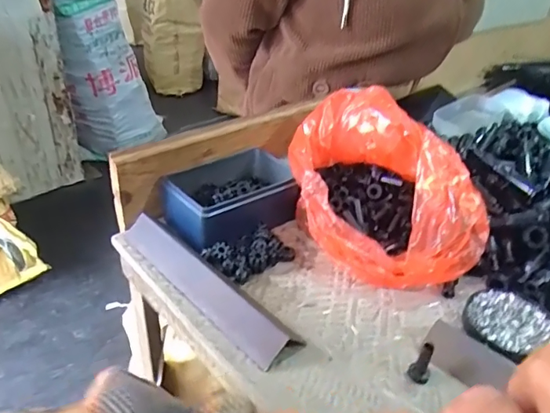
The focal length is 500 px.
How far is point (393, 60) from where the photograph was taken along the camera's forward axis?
75.6 cm

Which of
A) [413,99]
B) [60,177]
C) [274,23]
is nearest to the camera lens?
[274,23]

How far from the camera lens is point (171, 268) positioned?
1.740 ft

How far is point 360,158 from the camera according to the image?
0.626m

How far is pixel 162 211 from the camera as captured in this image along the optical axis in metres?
0.616

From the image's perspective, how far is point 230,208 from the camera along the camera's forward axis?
0.550m

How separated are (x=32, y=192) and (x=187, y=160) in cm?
206.6

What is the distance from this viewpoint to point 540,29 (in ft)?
3.513

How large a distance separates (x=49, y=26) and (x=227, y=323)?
76.92 inches

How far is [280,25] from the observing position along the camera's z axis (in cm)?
79.4

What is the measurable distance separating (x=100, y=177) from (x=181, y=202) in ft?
7.096

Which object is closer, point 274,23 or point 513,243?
point 513,243

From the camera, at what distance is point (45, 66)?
2143mm

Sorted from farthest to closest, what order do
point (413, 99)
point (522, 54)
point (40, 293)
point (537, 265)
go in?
point (40, 293) → point (522, 54) → point (413, 99) → point (537, 265)

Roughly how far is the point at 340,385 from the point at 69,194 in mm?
2194

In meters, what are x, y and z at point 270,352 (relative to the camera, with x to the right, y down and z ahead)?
(-0.004, 0.126, 0.425)

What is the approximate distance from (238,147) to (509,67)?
66.9 cm

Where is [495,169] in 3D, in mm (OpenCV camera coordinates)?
(282, -48, 634)

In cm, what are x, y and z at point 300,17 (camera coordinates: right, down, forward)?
(3.9, -28.8, 75.6)

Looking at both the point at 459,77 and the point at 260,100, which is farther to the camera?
the point at 459,77

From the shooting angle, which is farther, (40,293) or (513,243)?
(40,293)

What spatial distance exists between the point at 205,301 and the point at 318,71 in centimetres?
42.2

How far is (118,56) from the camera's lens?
7.693ft
